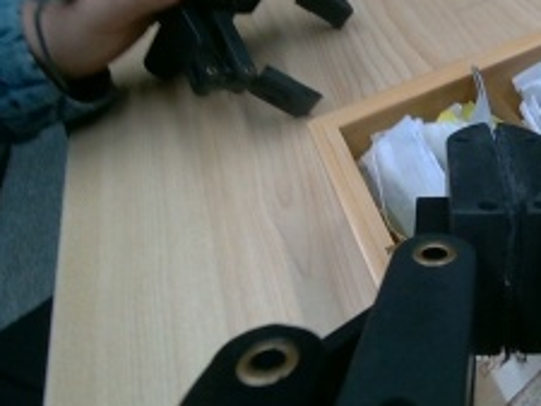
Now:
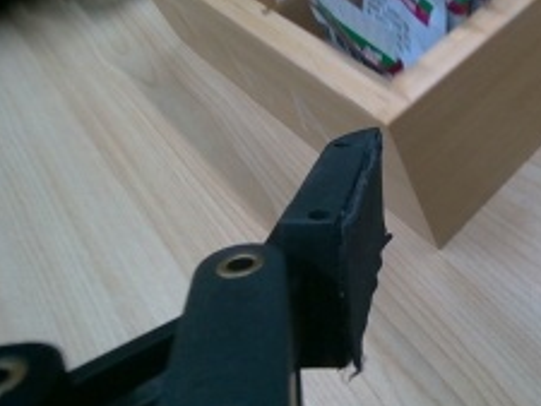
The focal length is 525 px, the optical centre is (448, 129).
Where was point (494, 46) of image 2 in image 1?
out of view
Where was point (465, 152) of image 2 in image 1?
out of view
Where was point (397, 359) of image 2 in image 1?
out of view
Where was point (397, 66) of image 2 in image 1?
out of view
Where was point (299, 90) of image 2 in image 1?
out of view
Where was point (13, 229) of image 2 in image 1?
out of view
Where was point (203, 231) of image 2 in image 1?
out of view
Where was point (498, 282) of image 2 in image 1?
out of view
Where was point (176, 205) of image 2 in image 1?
out of view
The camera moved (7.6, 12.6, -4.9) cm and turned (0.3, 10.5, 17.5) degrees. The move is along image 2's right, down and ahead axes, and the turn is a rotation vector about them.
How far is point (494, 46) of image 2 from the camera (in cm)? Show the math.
Match in image 1: out of view, so can't triangulate
Depth by eye ≈ 16.5 cm
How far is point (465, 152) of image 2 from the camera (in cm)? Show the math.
Match in image 1: out of view, so can't triangulate
Depth by eye ≈ 18.2 cm
